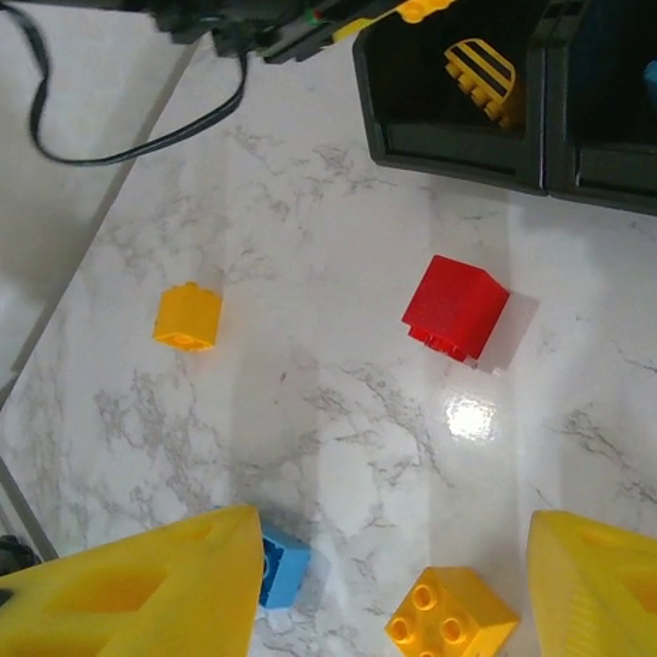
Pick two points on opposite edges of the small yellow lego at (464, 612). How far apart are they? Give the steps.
True size ≈ 4.9 cm
Edge pixels: (397, 612), (513, 612)
Apparent size = 513 − 397 = 116 px
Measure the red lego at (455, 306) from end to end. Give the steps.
True size ≈ 4.3 cm
Edge pixels: (435, 348), (474, 268)
Apparent size = √((474 − 435)² + (348 − 268)²) = 89 px
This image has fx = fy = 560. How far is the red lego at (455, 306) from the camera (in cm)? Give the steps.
Depth = focal length × true size ÷ apparent size = 560 × 4.3 ÷ 89 = 27.1 cm
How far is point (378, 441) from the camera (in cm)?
30.2
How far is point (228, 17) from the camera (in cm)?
18.2
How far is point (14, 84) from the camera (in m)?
0.563
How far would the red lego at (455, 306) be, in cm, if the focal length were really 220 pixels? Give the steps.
Depth = focal length × true size ÷ apparent size = 220 × 4.3 ÷ 89 = 10.6 cm
